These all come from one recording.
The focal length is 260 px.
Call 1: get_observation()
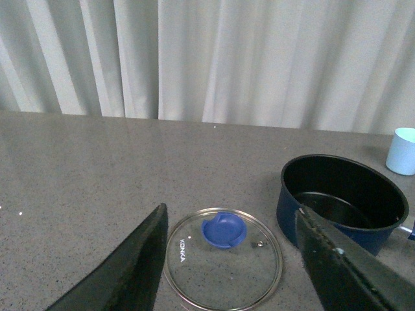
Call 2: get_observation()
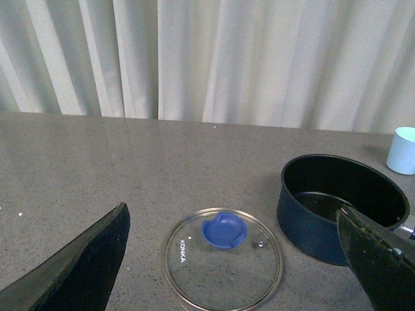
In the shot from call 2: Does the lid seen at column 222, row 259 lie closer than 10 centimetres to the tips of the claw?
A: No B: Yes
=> A: No
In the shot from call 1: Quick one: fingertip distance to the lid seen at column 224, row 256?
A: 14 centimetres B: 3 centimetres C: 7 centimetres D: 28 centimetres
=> D: 28 centimetres
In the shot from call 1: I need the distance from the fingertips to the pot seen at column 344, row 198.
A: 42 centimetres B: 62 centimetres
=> A: 42 centimetres
